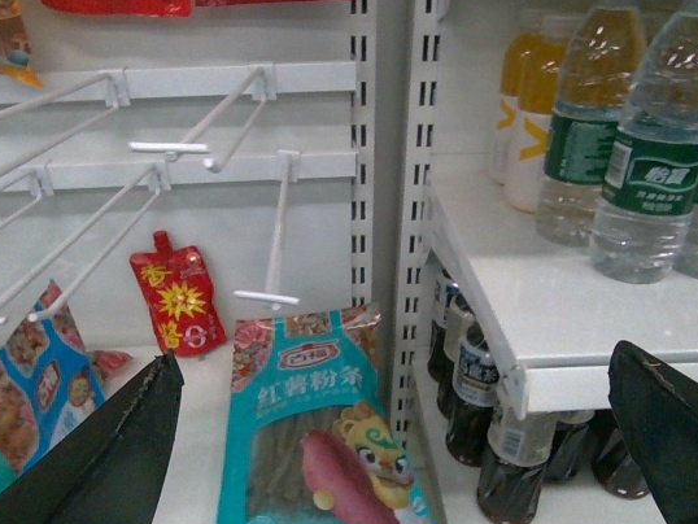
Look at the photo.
Question: Where along the depth axis is the point at (x=315, y=483), counting from the camera?
Answer: The range from the camera to the point at (x=315, y=483) is 47.9 cm.

Question: Quick one: the point at (x=414, y=186) or the point at (x=471, y=366), which is farther out from the camera?
Answer: Given the point at (x=471, y=366) and the point at (x=414, y=186), the farther one from the lens is the point at (x=414, y=186).

Question: Camera distance of the point at (x=415, y=1)?
Answer: From where the picture was taken, the point at (x=415, y=1) is about 54.0 cm away.

Question: How far off is the point at (x=479, y=199) from the point at (x=502, y=427)?
Answer: The distance from the point at (x=502, y=427) to the point at (x=479, y=199) is 23.5 cm.

Question: is the point at (x=121, y=68) further away than 110 cm from cam
Return a boolean.
Answer: False

Question: Roughly how far is the point at (x=121, y=68) from the point at (x=415, y=1) in the actual scene?
Answer: A string stretched from the point at (x=121, y=68) to the point at (x=415, y=1) would measure 31.1 cm.

